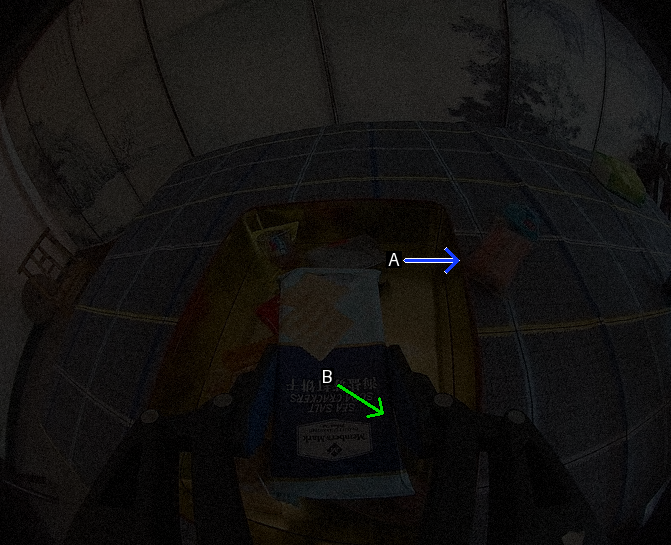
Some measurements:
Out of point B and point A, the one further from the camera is point A.
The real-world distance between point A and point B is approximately 106 mm.
